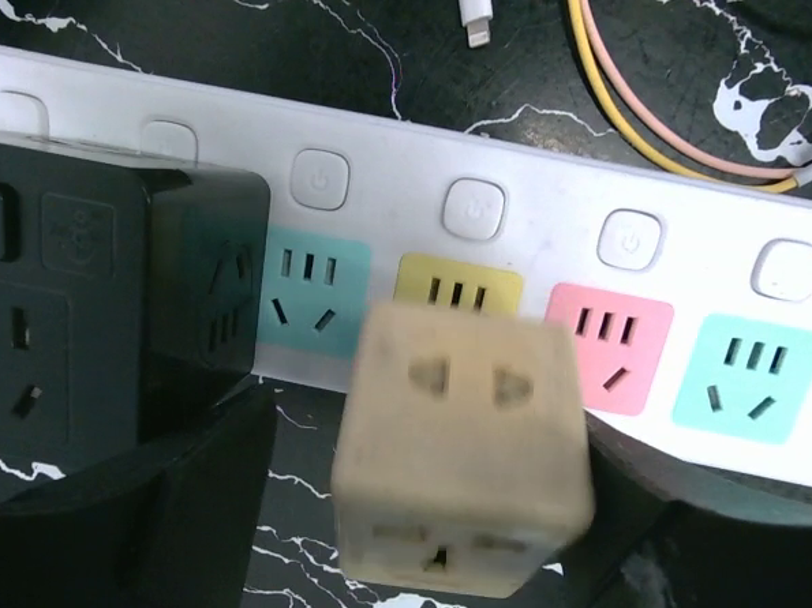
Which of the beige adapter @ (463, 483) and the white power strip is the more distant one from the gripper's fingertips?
white power strip
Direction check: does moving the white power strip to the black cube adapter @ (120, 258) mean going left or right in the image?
left
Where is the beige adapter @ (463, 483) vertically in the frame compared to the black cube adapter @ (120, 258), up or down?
down
